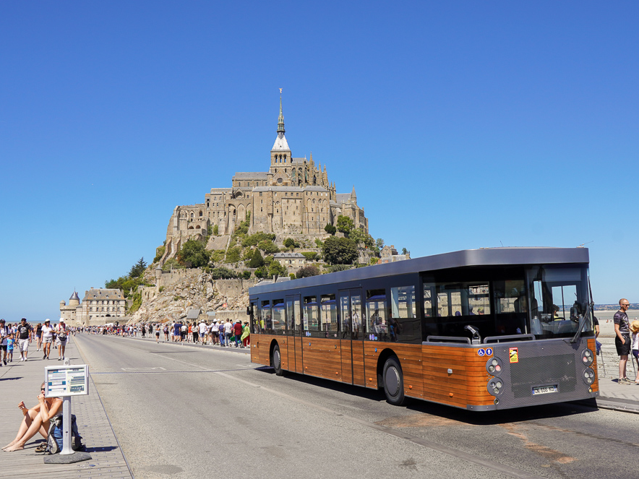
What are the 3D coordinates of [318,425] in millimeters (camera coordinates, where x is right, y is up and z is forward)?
(-14, -3051, 10337)

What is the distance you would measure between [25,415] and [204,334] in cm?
3934

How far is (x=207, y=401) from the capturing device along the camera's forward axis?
13.7 meters

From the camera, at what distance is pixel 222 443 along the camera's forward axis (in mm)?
9020

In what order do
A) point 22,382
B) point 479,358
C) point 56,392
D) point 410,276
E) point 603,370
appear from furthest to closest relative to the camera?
1. point 22,382
2. point 603,370
3. point 410,276
4. point 479,358
5. point 56,392

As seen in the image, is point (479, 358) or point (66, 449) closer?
point (66, 449)

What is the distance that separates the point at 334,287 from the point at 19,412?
692 cm

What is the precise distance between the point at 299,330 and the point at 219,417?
5896 millimetres

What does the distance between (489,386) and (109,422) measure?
6.31 meters

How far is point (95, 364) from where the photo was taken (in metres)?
26.7

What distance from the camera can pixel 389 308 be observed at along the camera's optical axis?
12.3m

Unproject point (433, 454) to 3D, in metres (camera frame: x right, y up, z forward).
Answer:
(1.45, -2.74, 7.98)

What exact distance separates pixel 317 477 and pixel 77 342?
6057cm

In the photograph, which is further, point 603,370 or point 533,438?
point 603,370

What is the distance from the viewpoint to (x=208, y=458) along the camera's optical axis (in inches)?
319

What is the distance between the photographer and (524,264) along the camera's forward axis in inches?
411

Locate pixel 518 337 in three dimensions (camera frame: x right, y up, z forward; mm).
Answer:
(3238, -1591, 10143)

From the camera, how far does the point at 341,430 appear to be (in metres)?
9.76

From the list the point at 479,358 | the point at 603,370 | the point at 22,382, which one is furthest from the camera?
the point at 22,382

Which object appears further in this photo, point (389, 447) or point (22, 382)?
point (22, 382)

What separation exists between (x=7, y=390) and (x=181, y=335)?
4014cm

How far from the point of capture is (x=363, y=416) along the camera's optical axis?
11.1m

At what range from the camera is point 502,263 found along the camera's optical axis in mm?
10209
